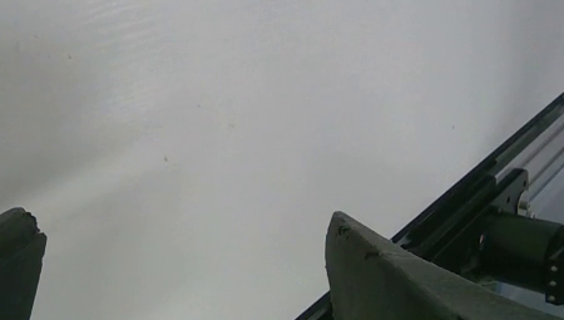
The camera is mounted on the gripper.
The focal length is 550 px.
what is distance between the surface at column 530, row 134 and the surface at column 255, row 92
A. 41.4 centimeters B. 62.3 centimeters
A. 41.4 centimeters
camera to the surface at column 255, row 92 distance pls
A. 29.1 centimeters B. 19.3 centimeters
A. 29.1 centimeters
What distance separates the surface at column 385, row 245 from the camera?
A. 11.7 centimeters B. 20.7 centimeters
A. 11.7 centimeters
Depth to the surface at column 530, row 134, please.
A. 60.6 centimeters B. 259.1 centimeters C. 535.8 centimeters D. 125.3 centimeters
A. 60.6 centimeters
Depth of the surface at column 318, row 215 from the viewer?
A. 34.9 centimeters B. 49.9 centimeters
A. 34.9 centimeters
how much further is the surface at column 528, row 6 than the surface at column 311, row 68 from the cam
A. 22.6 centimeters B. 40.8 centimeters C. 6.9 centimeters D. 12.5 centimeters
A. 22.6 centimeters
